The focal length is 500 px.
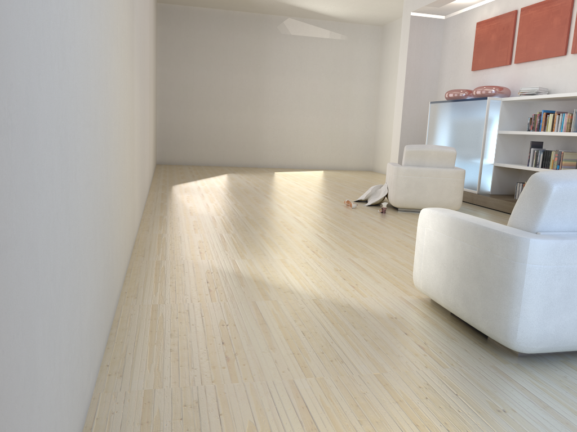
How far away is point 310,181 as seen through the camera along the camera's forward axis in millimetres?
9570

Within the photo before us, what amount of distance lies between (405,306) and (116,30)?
2135 mm

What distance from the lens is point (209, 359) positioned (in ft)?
6.86

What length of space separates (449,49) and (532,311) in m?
8.28

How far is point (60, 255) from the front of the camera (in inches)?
48.2

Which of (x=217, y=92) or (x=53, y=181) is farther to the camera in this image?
(x=217, y=92)

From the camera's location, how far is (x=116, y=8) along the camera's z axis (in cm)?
247

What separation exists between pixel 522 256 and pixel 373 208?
439 centimetres

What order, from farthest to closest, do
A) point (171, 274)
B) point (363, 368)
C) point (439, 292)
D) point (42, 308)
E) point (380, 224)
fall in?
point (380, 224)
point (171, 274)
point (439, 292)
point (363, 368)
point (42, 308)

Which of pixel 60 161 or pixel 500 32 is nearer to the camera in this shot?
pixel 60 161

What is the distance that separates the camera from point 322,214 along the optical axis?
585 centimetres

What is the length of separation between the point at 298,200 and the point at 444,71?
4625 millimetres

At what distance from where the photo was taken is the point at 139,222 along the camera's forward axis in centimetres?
469

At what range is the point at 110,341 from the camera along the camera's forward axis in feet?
7.27

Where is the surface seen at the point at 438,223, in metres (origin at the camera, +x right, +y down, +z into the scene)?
(0.81, 0.04, 2.70)

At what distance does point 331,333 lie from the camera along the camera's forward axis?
242 cm

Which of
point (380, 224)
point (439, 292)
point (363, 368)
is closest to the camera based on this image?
point (363, 368)

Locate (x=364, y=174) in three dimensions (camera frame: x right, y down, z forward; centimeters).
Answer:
(179, -97, 1175)

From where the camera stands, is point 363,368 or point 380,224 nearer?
point 363,368

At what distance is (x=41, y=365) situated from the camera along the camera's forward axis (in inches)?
41.3

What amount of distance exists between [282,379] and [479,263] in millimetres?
1082

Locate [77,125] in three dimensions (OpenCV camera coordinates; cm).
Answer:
(-61, -26, 144)

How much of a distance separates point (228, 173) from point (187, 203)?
13.8 feet
